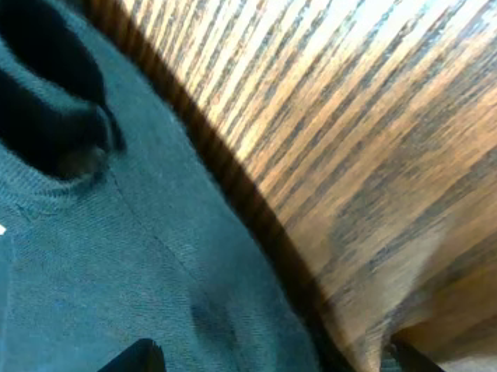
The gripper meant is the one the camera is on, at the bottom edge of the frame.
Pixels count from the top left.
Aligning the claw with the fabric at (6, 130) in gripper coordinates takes 0.05 m to the left and 0.05 m up.
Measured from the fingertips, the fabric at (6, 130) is 0.07 m away.
